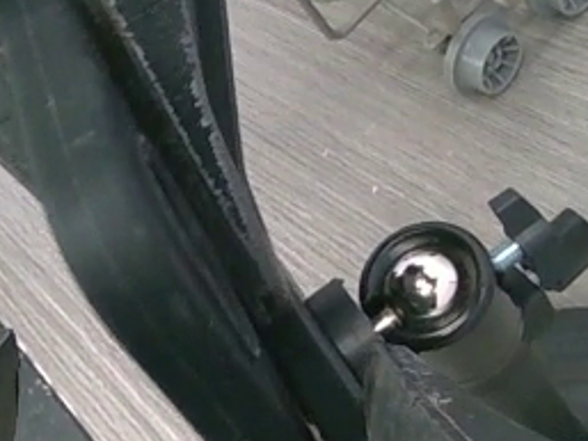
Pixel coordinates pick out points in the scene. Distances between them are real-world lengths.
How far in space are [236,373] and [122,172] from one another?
3.3 centimetres

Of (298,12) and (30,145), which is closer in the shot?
(30,145)

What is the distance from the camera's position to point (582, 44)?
1.284 feet

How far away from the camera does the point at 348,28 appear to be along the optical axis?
0.442 m

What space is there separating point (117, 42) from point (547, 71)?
0.292 meters

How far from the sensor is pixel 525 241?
0.622 feet

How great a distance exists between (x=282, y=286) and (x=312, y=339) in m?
0.011

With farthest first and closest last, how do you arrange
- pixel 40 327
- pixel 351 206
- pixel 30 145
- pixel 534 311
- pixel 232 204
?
1. pixel 40 327
2. pixel 351 206
3. pixel 534 311
4. pixel 232 204
5. pixel 30 145

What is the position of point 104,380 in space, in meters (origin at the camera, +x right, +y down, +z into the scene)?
(-0.093, 0.078, 0.428)

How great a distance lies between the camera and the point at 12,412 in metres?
0.143

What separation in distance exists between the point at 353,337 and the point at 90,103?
2.77 inches

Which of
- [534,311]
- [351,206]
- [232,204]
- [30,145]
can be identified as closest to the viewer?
[30,145]

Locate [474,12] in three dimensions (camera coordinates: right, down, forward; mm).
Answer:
(74, -87, 385)

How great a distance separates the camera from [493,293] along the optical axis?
17.2cm

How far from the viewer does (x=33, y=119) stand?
4.62 inches

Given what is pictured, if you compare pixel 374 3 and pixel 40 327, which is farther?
pixel 40 327

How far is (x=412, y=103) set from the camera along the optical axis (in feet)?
1.365

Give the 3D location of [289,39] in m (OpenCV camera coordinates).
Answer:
(-0.003, -0.093, 0.467)

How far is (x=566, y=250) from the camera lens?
0.194 meters

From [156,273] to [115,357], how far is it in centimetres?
33.8

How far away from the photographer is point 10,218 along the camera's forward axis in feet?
1.670

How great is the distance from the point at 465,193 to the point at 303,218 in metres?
0.075

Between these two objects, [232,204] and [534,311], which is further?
[534,311]
